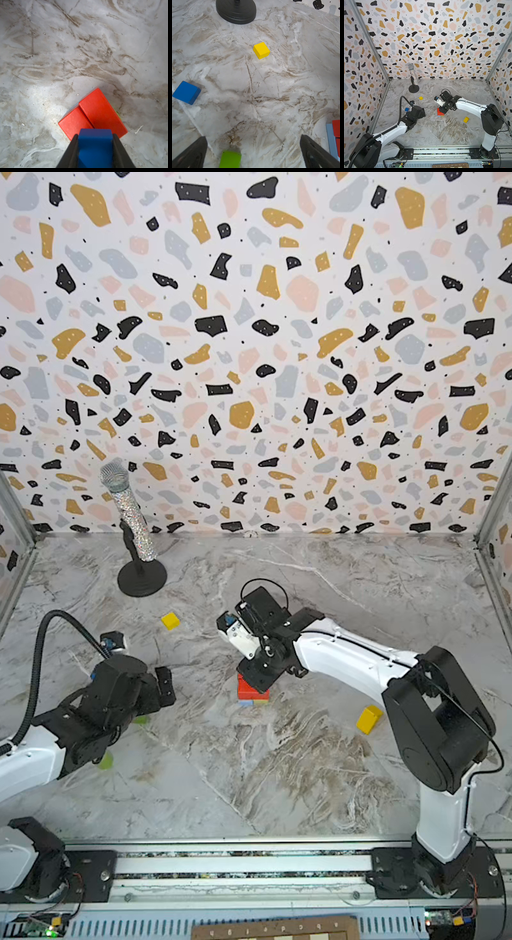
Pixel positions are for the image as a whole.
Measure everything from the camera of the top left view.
<question>Checking: how far is the dark-blue block @ (95, 151) from my camera right now in centimetres?</question>
<answer>8.2 cm.</answer>
<question>From the camera, how far is the spot at (99, 114) in centimetres?</question>
<answer>11.1 cm.</answer>
<question>Give me the depth of the spot at (129, 24). [centimetres]</question>
<answer>14.4 cm.</answer>
<question>What distance is there between the dark-blue block @ (95, 151) and the spot at (99, 114) in centimetres?</question>
<answer>3.6 cm.</answer>
<question>At what distance from the camera does the spot at (89, 41) appear in centimetres?</question>
<answer>15.3 cm.</answer>
